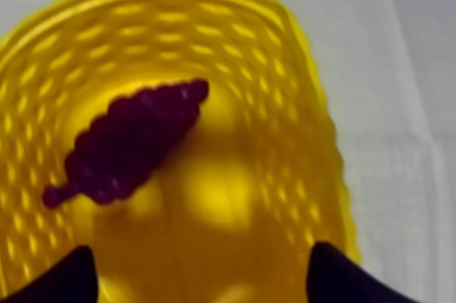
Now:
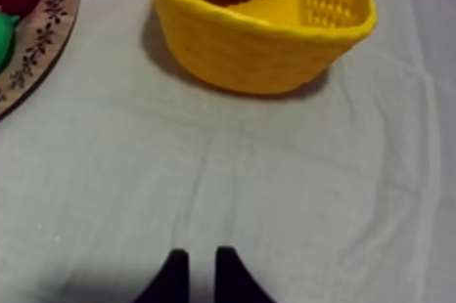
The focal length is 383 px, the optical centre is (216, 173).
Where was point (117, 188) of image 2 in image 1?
out of view
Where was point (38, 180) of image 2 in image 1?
out of view
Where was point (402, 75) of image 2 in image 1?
[407, 175]
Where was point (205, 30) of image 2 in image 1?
out of view
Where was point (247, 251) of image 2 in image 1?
out of view
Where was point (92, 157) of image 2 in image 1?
out of view
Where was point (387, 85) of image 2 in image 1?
[389, 208]
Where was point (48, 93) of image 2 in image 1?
out of view
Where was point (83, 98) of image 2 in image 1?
out of view
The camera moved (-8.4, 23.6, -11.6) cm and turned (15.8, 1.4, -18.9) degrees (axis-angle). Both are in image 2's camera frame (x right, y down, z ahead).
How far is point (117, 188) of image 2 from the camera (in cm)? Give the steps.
Same point in image 1: out of view, so can't triangulate
Estimated depth ≈ 28.1 cm
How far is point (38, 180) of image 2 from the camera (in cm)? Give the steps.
Same point in image 1: out of view, so can't triangulate
Estimated depth ≈ 27.1 cm
